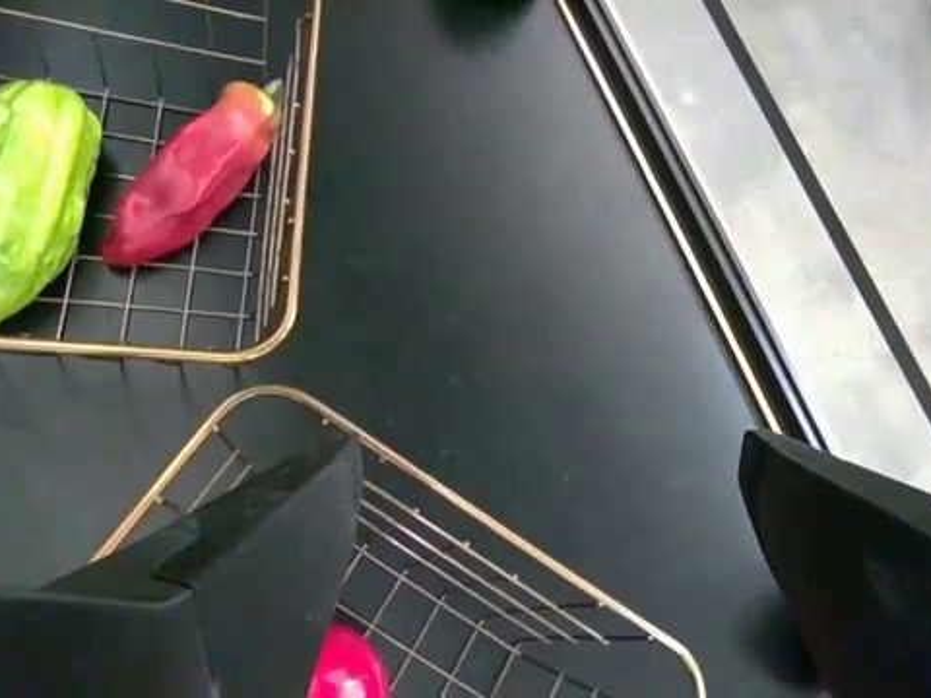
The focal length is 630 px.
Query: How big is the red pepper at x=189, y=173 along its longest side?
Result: Approximately 12.7 cm.
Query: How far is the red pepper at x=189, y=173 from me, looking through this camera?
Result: Approximately 32.9 cm.
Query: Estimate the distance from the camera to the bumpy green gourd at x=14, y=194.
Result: Approximately 28.6 cm.
